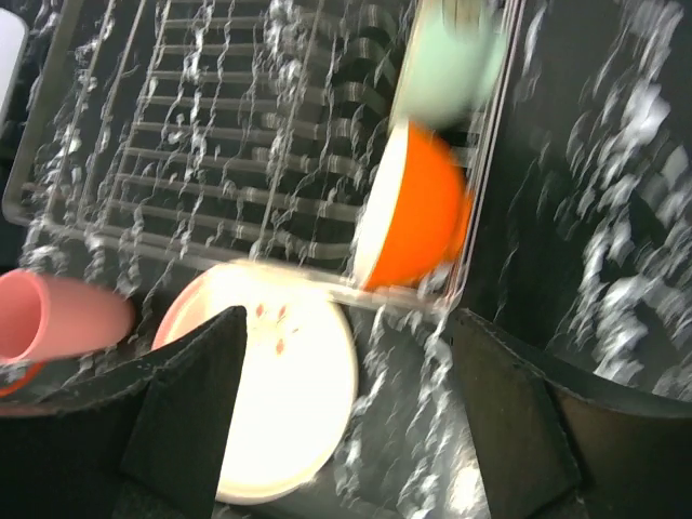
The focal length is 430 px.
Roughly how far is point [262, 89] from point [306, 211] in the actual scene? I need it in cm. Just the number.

14.6

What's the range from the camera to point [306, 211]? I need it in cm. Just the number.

40.0

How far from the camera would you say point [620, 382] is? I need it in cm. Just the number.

30.0

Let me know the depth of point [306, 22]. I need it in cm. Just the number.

43.3

